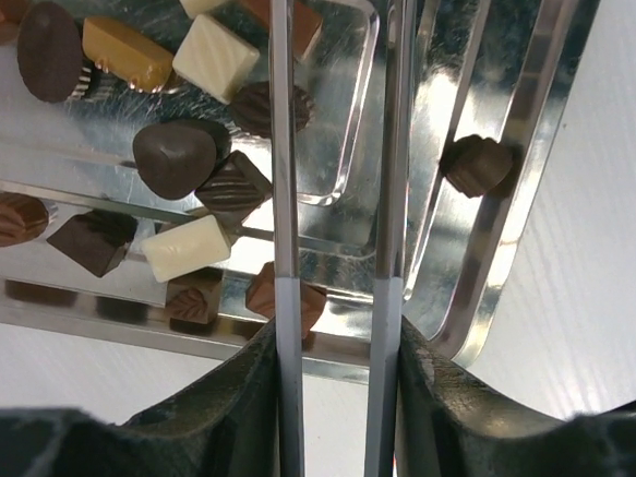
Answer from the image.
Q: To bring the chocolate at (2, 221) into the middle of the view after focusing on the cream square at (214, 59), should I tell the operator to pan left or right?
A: left
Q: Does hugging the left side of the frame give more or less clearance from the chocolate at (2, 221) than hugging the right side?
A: less
